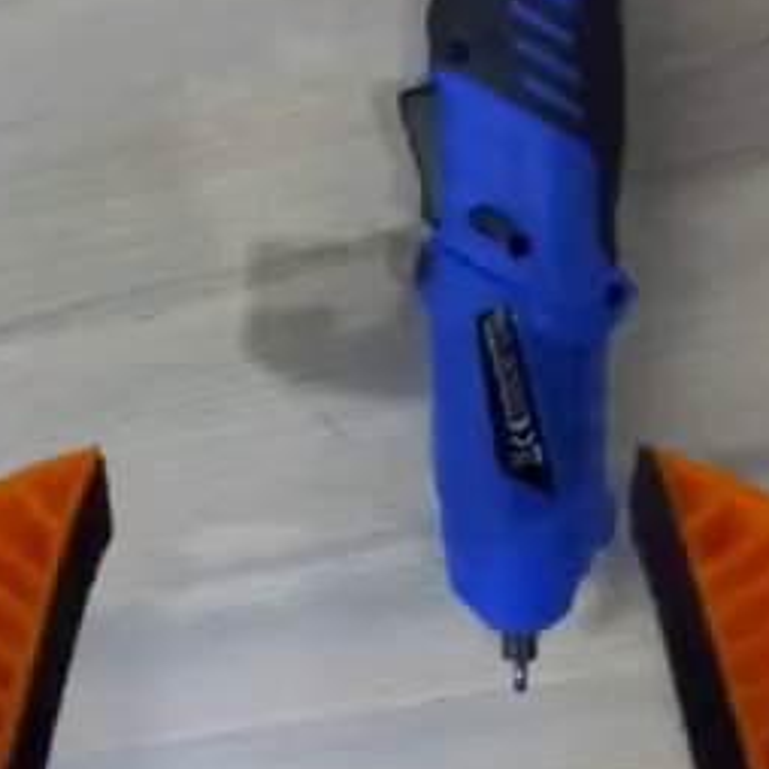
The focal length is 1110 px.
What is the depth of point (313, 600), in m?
0.356
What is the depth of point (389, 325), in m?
0.323
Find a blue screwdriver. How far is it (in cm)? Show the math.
Pixel: (516, 289)
Endpoints: (426, 310), (628, 303)
Size in pixels = √((628 − 426)² + (310 − 303)²) = 202 px
Real size ≈ 5.2 cm
Depth = focal length × real size ÷ size in pixels = 1110 × 5.2 ÷ 202 = 28.6 cm
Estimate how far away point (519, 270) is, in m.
0.273
